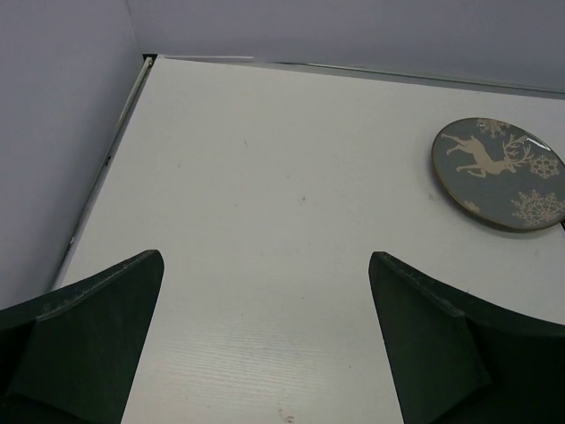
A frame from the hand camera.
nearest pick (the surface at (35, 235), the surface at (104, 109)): The surface at (35, 235).
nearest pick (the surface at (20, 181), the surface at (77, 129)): The surface at (20, 181).
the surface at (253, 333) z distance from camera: 39.3 centimeters.
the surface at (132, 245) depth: 44.4 centimeters.
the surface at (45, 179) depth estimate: 43.5 centimeters.
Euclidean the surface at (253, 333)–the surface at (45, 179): 32.4 centimeters.
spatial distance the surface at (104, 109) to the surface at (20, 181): 20.9 centimeters.
